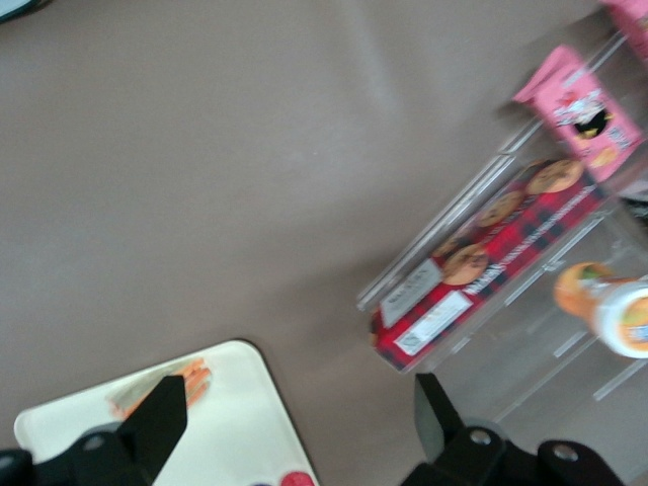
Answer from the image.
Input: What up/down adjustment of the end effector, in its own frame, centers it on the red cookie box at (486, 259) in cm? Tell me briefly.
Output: Roughly 1.6 cm up.
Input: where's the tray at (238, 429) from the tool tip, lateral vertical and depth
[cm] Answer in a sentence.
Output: The tray at (238, 429) is 11.2 cm left, 24.1 cm down and 33.5 cm forward.
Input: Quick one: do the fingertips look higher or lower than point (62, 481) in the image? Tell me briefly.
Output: The fingertips are higher in the image.
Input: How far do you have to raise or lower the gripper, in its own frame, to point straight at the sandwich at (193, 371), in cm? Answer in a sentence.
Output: For the arm to point straight at the sandwich at (193, 371), its up/down shift in gripper coordinates is 15.6 cm down.
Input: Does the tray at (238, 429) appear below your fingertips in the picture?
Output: Yes.
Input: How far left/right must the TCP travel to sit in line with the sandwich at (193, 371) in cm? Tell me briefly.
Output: Around 16.7 cm left.
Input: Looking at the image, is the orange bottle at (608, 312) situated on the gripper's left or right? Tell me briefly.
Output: Right, no doubt.
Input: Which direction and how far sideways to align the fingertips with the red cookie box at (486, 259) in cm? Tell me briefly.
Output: Should be 14.5 cm right.
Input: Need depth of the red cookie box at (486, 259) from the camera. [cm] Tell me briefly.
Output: Estimated at 33.6 cm.
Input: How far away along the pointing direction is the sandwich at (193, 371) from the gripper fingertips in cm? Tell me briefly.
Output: Looks like 33.1 cm.
